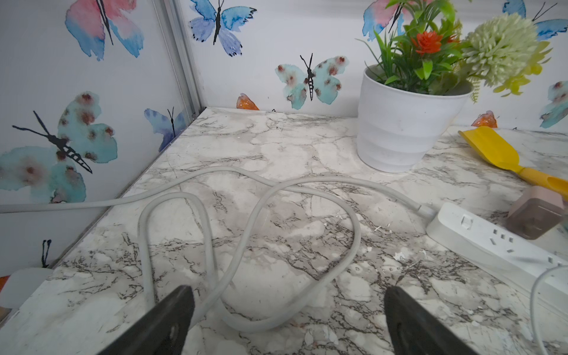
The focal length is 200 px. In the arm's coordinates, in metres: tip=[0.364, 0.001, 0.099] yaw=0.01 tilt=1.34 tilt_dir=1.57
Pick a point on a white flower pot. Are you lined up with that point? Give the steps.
White flower pot: at (405, 120)
Spot straight below the gripper: (284, 346)
Gap right in the picture ~ 0.139 m
Gap up in the picture ~ 0.179 m
Picture right, in the arm's axes = (cos(yaw), sin(yaw)) = (cos(0.01), sin(0.01)) = (1.000, 0.010)
Picture up, in the arm's axes = (-sin(yaw), cos(yaw)) = (-0.010, 1.000)
Move = gap right * picture right + gap up * picture up = 0.139 * (1.000, 0.010) + 0.179 * (-0.010, 1.000) = (0.137, 0.180) m
New position = tip + move = (0.364, 0.001) + (0.137, 0.180) = (0.501, 0.181) m
Length of the move = sqrt(0.137**2 + 0.180**2) = 0.226 m
Lined up (within 0.02 m)? 0.226 >= 0.02, so no
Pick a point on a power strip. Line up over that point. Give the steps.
Power strip: at (495, 249)
Spot straight below the gripper: (284, 346)
Gap right in the picture ~ 0.200 m
Gap up in the picture ~ 0.063 m
Picture right, in the arm's axes = (cos(yaw), sin(yaw)) = (cos(0.01), sin(0.01)) = (1.000, 0.010)
Picture up, in the arm's axes = (-sin(yaw), cos(yaw)) = (-0.010, 1.000)
Move = gap right * picture right + gap up * picture up = 0.200 * (1.000, 0.010) + 0.063 * (-0.010, 1.000) = (0.199, 0.065) m
New position = tip + move = (0.364, 0.001) + (0.199, 0.065) = (0.563, 0.066) m
Length of the move = sqrt(0.199**2 + 0.065**2) = 0.209 m
Already lined up (within 0.02 m)? 0.209 >= 0.02, so no
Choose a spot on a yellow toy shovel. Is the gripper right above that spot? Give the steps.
Yellow toy shovel: at (492, 147)
Spot straight below the gripper: (284, 346)
Gap right in the picture ~ 0.351 m
Gap up in the picture ~ 0.252 m
Picture right, in the arm's axes = (cos(yaw), sin(yaw)) = (cos(0.01), sin(0.01)) = (1.000, 0.010)
Picture up, in the arm's axes = (-sin(yaw), cos(yaw)) = (-0.010, 1.000)
Move = gap right * picture right + gap up * picture up = 0.351 * (1.000, 0.010) + 0.252 * (-0.010, 1.000) = (0.348, 0.256) m
New position = tip + move = (0.364, 0.001) + (0.348, 0.256) = (0.712, 0.257) m
Length of the move = sqrt(0.348**2 + 0.256**2) = 0.432 m
Lined up (within 0.02 m)? 0.432 >= 0.02, so no
